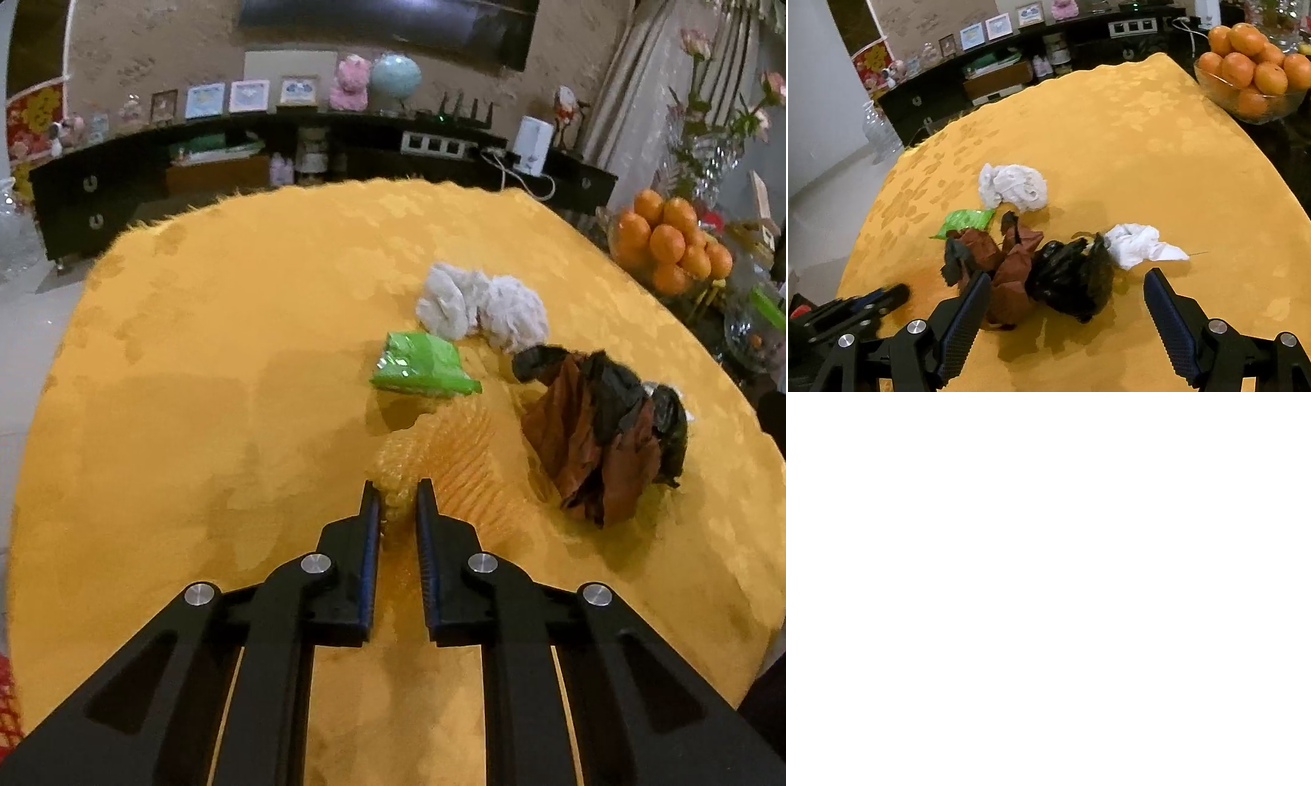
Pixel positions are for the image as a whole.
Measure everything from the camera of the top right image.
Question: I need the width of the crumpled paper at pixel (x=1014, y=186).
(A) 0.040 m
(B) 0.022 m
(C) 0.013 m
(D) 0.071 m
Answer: A

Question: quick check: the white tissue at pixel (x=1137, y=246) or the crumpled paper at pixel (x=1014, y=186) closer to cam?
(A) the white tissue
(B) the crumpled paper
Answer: A

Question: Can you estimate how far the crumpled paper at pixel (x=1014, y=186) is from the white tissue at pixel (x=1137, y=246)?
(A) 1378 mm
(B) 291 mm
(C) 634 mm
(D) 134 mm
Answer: D

